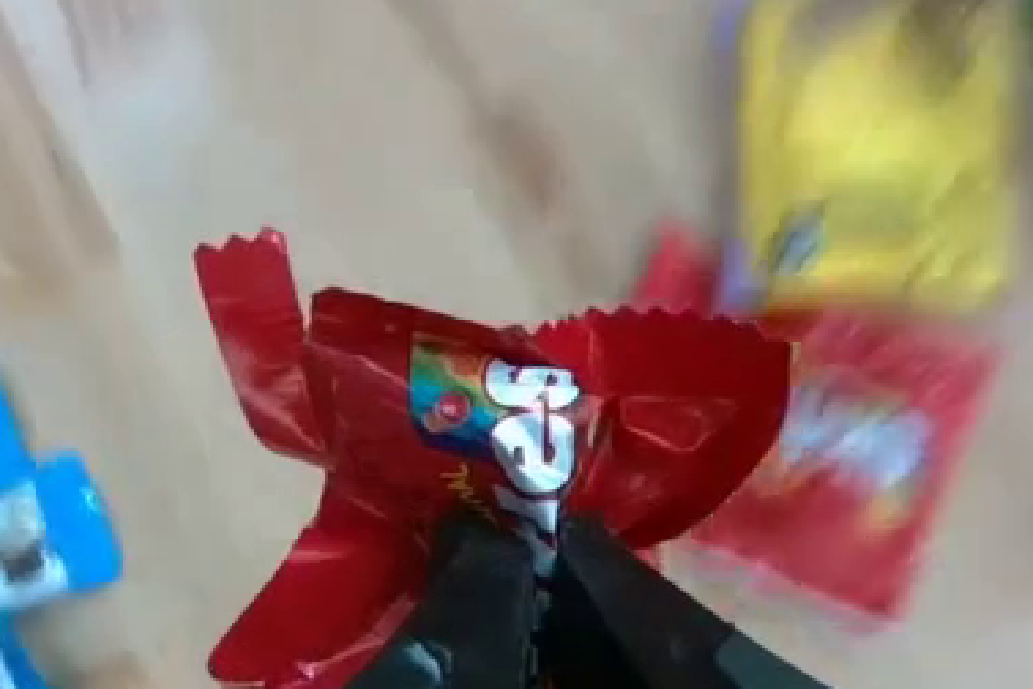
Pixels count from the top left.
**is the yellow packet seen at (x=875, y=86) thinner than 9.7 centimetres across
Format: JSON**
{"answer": true}

